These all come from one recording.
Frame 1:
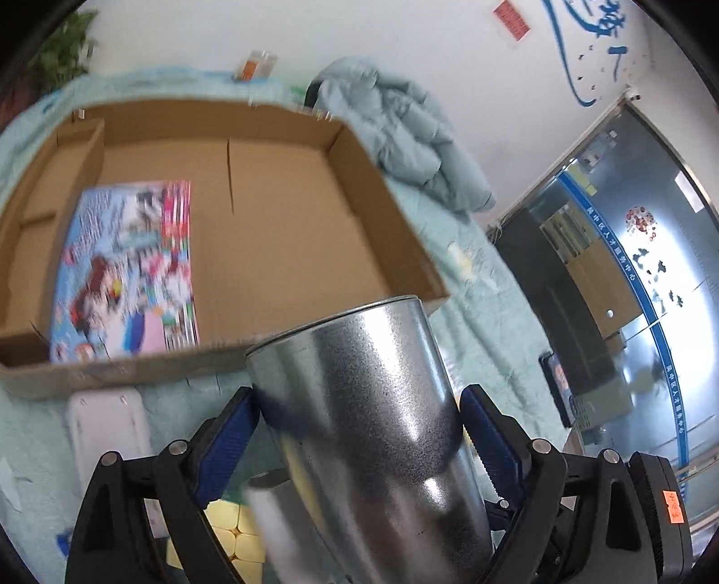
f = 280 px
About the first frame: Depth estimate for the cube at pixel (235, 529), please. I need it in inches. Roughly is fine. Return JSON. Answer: {"estimate_in": 4}
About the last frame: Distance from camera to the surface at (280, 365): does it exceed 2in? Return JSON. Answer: {"estimate": true}
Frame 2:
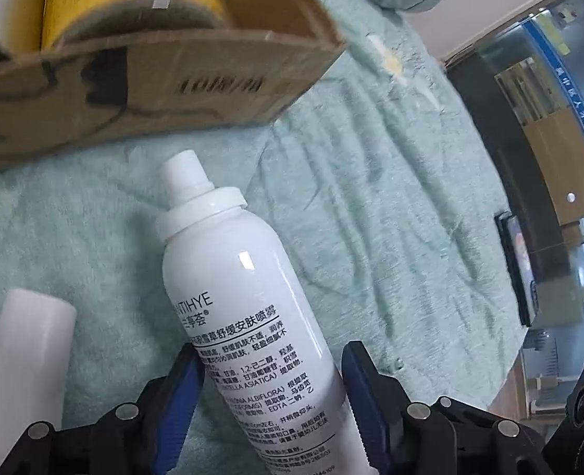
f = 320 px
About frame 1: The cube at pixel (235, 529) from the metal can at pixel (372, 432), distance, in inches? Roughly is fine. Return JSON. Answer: {"estimate_in": 5}
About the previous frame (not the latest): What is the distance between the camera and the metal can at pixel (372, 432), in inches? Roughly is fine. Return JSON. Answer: {"estimate_in": 3}
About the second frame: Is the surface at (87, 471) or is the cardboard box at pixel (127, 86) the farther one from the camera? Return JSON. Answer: {"estimate": "cardboard box at pixel (127, 86)"}
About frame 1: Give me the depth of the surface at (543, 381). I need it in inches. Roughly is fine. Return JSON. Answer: {"estimate_in": 18}
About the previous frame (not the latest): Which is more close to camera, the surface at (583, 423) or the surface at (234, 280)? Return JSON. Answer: {"estimate": "surface at (234, 280)"}
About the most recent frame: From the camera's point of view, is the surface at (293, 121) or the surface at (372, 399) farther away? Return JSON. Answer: {"estimate": "surface at (293, 121)"}
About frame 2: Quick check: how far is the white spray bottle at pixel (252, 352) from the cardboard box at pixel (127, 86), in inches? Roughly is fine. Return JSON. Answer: {"estimate_in": 4}
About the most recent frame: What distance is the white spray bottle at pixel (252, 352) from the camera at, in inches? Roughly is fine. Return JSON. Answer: {"estimate_in": 4}
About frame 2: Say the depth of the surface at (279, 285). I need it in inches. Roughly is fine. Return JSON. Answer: {"estimate_in": 4}
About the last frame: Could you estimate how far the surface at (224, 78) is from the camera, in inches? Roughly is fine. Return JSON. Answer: {"estimate_in": 5}
